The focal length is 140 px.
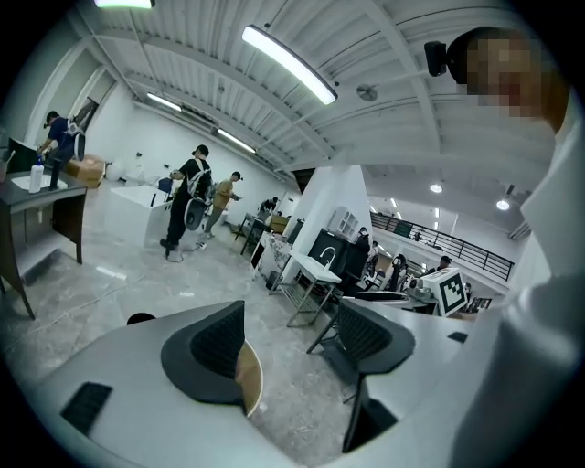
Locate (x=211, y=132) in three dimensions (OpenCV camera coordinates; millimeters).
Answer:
(-2640, -3300, 3485)

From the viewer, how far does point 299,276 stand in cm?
231.9

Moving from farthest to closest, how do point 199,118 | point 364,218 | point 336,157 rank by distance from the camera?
point 364,218
point 199,118
point 336,157

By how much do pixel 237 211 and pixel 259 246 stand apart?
3308 millimetres

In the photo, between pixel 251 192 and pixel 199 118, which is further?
pixel 251 192

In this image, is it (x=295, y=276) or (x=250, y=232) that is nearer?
(x=295, y=276)

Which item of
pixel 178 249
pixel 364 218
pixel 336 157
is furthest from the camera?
pixel 364 218

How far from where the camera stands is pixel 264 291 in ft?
7.008

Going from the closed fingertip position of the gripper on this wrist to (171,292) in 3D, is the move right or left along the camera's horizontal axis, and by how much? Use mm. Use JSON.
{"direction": "left", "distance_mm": 1278}

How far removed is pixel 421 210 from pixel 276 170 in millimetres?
6953

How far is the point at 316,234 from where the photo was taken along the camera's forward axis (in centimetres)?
244.8

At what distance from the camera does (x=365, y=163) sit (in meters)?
2.101

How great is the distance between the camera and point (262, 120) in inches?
102.74

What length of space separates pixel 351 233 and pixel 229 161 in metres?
4.944

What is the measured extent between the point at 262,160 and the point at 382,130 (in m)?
4.296

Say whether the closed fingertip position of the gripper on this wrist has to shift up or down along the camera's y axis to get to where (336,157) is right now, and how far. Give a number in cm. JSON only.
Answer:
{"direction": "up", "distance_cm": 156.3}

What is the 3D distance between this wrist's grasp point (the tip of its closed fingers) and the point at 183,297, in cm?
166.6

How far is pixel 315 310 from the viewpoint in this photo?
73.56 inches

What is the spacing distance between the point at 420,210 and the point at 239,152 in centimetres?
829.9

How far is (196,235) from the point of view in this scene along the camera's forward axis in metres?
2.766

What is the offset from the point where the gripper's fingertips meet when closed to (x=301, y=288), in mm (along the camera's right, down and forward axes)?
(123, 865, 2125)

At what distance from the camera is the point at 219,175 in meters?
4.458

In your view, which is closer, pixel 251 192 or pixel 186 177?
pixel 186 177

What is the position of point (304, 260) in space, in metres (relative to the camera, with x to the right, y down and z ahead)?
(0.164, 0.388, 1.952)

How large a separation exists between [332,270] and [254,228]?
1.929 m

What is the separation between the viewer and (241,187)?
16.432 ft

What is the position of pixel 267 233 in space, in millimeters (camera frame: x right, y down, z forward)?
(-467, -8, 2455)
